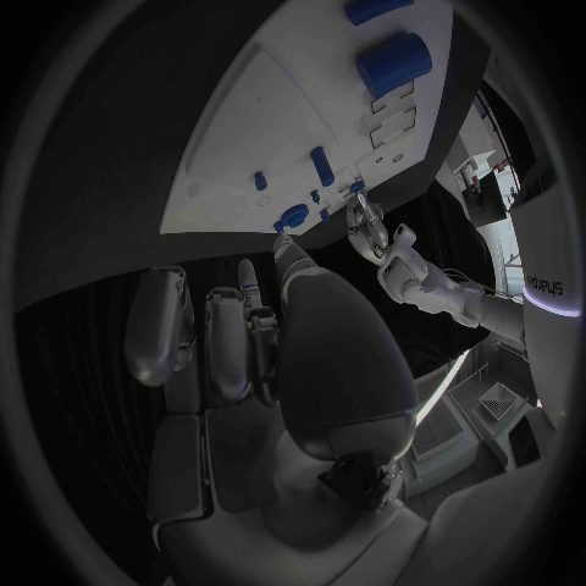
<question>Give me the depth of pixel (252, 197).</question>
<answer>Approximately 22.5 centimeters.</answer>
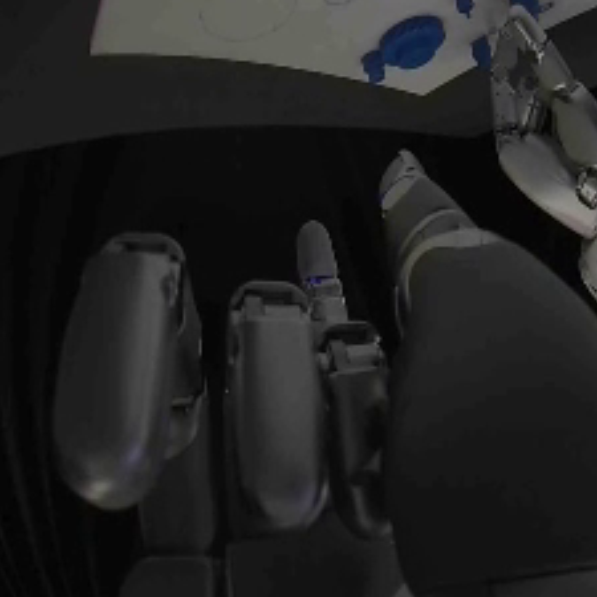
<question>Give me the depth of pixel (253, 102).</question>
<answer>Approximately 34.5 centimeters.</answer>
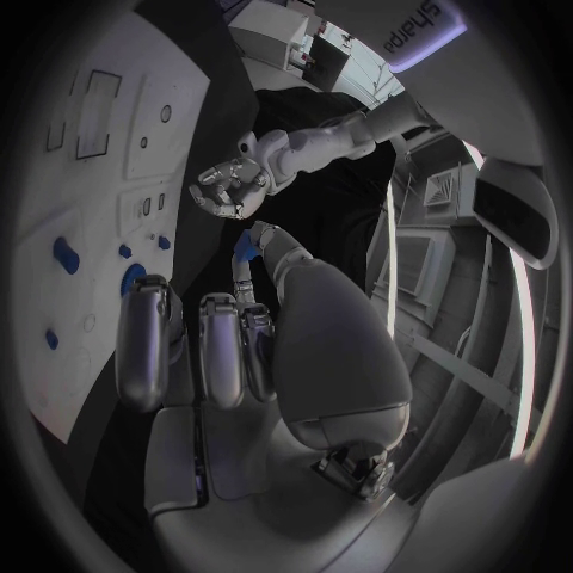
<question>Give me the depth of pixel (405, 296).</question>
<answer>Approximately 209.5 centimeters.</answer>
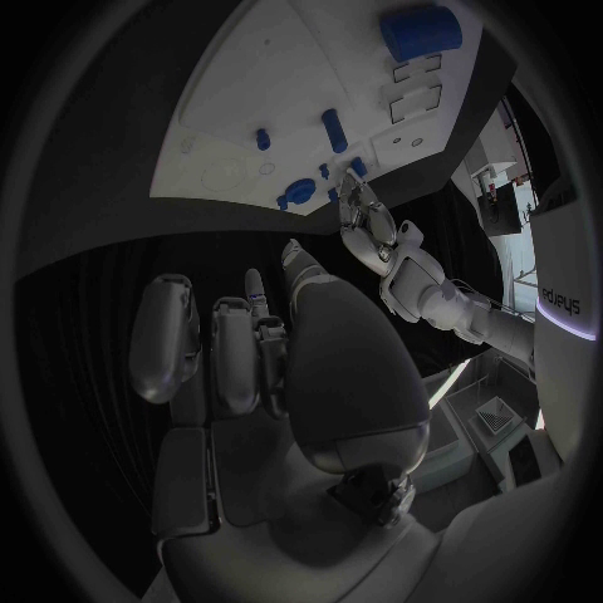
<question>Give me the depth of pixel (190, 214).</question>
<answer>Approximately 24.3 centimeters.</answer>
